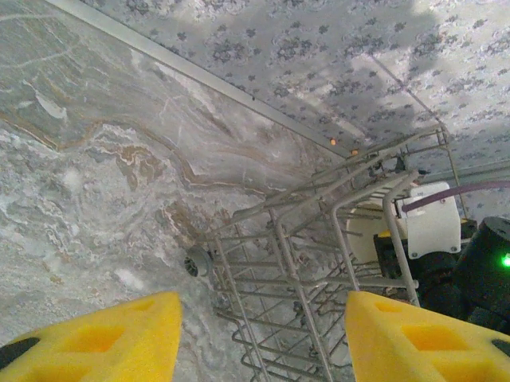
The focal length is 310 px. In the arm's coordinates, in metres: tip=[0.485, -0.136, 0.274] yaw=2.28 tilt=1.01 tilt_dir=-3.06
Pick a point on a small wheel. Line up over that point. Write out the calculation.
Small wheel: pixel (197, 262)
Going straight down, the gripper lands at: (66, 294)
Error right in the image ≈ 0.107 m
Error up in the image ≈ 0.033 m
Image right, in the arm's axes = (cos(yaw), sin(yaw)) = (cos(2.28), sin(2.28)) = (-0.651, 0.759)
Image up, in the arm's axes = (-sin(yaw), cos(yaw)) = (-0.759, -0.651)
Move = error right × image right + error up × image up = 0.107 × (-0.651, 0.759) + 0.033 × (-0.759, -0.651) = (-0.095, 0.060) m
Goal = tip + move = (0.485, -0.136) + (-0.095, 0.060) = (0.390, -0.076) m
Length of the move = √((-0.095)² + 0.060²) = 0.112 m
Lined up before moving (within 0.02 m)? 0.112 ≥ 0.02, so no
